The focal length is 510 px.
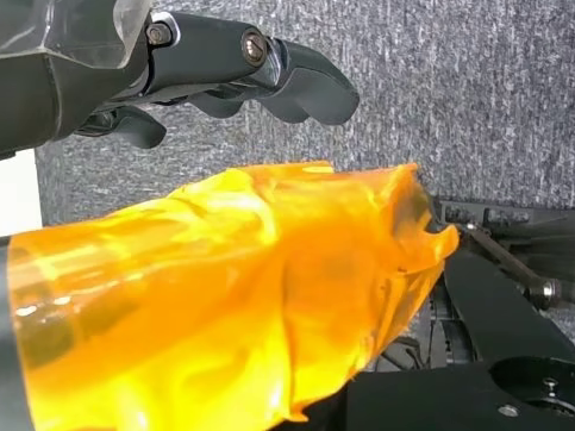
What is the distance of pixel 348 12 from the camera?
2.220 feet

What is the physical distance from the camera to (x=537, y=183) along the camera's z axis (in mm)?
591

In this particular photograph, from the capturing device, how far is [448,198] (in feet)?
2.099

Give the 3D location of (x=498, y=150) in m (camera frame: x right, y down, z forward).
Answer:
(0.230, -0.071, 0.607)

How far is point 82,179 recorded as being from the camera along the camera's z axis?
0.996 meters

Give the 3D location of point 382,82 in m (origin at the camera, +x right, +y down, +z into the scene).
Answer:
(0.114, -0.163, 0.665)

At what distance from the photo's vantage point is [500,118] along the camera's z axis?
0.603 metres

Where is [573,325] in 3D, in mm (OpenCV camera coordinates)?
(307, 121, 592)

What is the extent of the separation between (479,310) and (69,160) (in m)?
0.911

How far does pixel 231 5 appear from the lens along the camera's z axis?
0.763m

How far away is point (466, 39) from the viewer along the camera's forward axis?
2.003ft

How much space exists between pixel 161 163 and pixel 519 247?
0.563 meters

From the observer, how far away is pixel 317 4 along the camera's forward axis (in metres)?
0.696

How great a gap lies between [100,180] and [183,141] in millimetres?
236

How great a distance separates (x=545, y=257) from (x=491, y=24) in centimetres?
25.8

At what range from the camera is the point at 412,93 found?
64.9 centimetres
